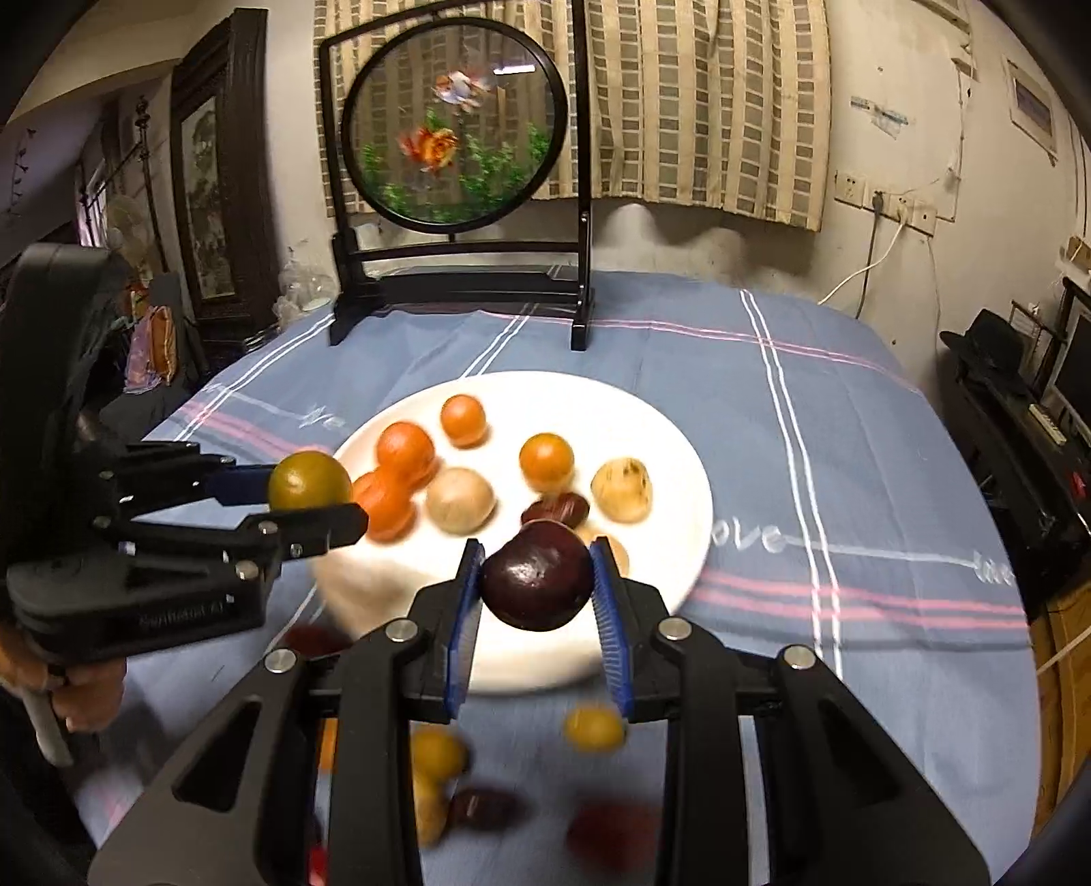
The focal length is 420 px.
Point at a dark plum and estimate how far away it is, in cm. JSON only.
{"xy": [536, 576], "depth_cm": 10.2}
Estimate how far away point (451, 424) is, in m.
0.305
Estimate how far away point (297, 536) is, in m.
0.124
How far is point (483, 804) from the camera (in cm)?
12.0
